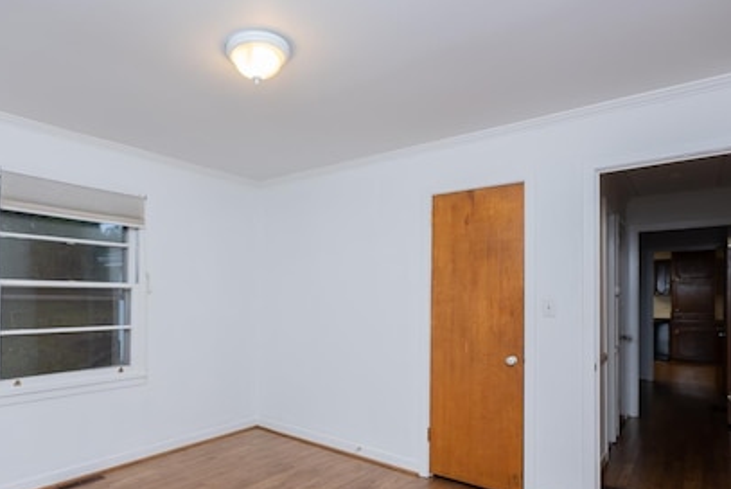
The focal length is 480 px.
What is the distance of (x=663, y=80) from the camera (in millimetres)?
2992

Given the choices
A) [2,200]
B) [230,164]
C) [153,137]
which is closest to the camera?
[2,200]

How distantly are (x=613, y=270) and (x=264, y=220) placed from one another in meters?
3.39

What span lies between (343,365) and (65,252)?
2496mm

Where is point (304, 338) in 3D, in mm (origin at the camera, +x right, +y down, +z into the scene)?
(-618, 924, 4511)

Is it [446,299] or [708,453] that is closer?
[446,299]

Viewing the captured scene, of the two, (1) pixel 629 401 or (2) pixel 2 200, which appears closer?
(2) pixel 2 200

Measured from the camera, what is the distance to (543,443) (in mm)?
3273

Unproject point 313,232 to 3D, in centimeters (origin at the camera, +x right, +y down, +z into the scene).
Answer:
(-53, -10, 454)

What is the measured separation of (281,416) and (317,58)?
11.3 feet

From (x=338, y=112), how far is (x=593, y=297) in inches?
77.5

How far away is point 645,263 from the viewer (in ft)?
27.8

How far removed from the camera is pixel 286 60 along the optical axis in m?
2.39

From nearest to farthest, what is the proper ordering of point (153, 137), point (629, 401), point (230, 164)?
point (153, 137)
point (230, 164)
point (629, 401)

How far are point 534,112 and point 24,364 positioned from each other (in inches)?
151

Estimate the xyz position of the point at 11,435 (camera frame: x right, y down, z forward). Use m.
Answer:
(-2.39, 1.29, 2.74)

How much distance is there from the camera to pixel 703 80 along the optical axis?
9.90 ft

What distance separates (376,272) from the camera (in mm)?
4117

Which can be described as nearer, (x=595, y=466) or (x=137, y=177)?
(x=595, y=466)

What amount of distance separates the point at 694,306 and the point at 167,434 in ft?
33.0

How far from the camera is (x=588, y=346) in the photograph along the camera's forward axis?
126 inches

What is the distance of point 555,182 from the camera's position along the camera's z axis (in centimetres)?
342

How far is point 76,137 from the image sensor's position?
130 inches
